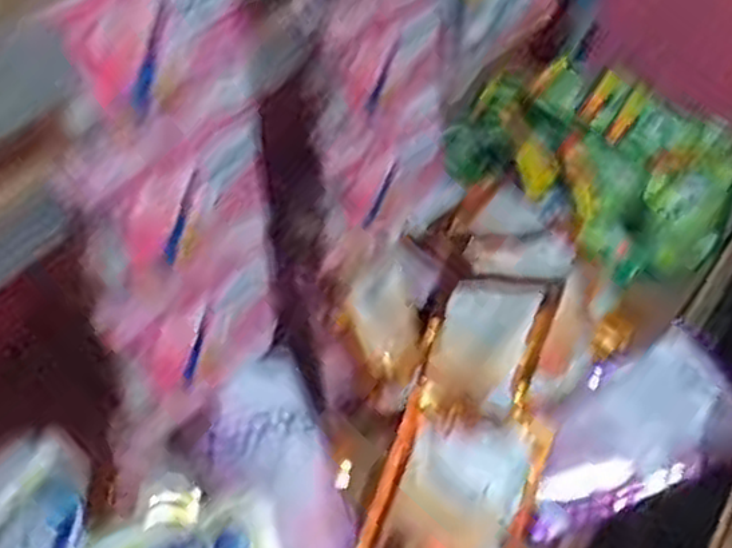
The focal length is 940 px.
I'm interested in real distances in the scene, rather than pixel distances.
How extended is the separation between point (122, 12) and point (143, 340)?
0.527 feet

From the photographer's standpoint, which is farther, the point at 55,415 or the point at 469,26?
the point at 55,415

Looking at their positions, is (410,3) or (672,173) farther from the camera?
(672,173)

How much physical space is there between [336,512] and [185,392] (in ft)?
0.865

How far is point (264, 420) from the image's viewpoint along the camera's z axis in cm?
71.0

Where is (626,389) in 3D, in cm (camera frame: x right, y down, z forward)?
(20.1, 8.9, 73.1)

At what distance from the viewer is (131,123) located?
388mm

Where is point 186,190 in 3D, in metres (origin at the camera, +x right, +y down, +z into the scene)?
(-0.084, -0.039, 0.436)

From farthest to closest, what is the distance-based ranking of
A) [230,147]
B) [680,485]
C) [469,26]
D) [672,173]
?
[672,173], [680,485], [469,26], [230,147]

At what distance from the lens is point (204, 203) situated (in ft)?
1.475

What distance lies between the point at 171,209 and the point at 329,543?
34.8cm

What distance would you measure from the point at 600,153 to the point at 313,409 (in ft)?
1.376

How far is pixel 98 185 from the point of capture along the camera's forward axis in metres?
0.394

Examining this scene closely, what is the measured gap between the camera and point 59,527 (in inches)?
27.03

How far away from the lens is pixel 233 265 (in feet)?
1.596

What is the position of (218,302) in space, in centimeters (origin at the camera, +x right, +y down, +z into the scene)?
(-7.7, 1.5, 48.8)

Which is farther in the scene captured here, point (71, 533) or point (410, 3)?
point (71, 533)

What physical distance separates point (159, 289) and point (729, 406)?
48.3 cm

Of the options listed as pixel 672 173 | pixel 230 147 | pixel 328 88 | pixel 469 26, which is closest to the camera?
pixel 230 147

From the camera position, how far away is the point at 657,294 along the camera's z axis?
88.0cm

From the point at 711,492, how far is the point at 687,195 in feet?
0.877

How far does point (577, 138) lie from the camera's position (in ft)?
3.168

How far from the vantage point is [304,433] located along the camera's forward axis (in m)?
0.730
